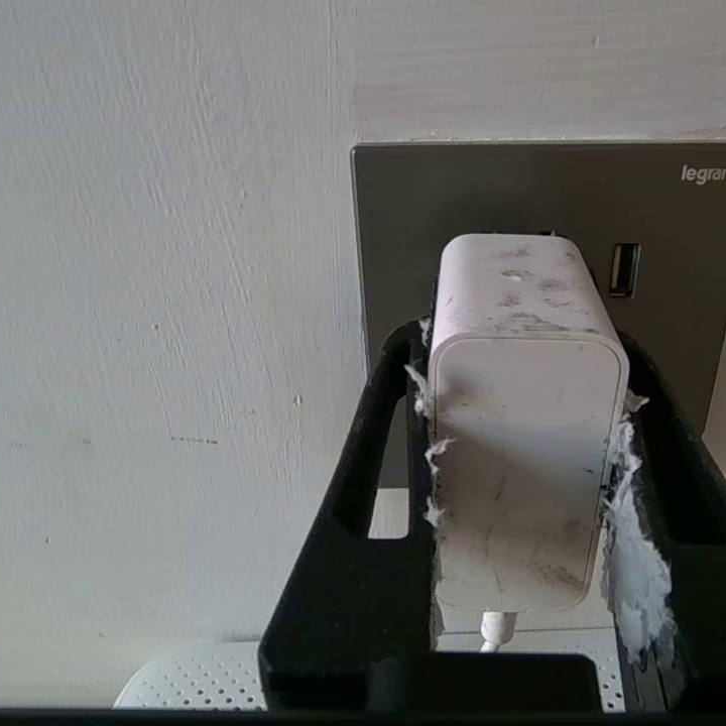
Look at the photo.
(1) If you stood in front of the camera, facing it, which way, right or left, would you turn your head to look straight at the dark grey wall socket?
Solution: left
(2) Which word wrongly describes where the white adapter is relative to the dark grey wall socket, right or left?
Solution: right
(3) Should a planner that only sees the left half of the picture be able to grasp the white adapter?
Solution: no
